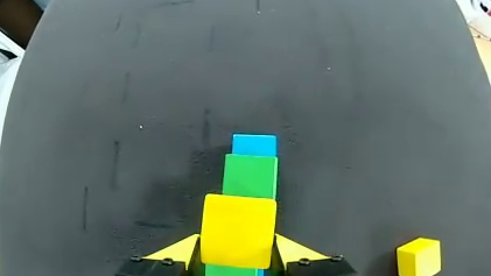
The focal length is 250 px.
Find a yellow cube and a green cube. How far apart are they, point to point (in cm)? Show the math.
Yellow cube: pixel (238, 230), depth ≈ 10.4 cm
Green cube: pixel (251, 175), depth ≈ 13.8 cm
Gap in the image plane ≈ 2.2 cm
Depth gap = 13.8 - 10.4 = 3.4 cm
Straight-line distance = √(gap in the image plane² + depth gap²) = √(2.2² + 3.4²) = 4.0 cm
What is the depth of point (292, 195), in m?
0.192
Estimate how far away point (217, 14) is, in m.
0.234
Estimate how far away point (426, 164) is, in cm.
18.7
